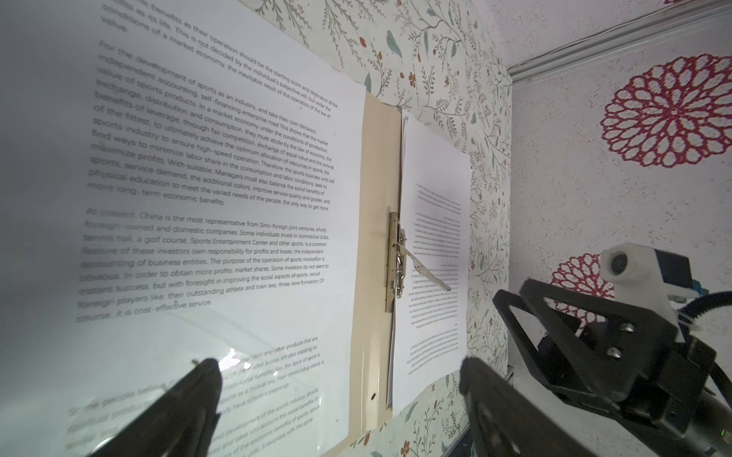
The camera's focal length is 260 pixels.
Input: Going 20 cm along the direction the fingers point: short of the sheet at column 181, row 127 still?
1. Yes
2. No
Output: 2
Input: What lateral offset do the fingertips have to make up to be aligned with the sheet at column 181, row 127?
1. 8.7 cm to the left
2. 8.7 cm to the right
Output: 1
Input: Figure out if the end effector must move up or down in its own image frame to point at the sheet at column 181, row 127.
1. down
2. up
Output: 2
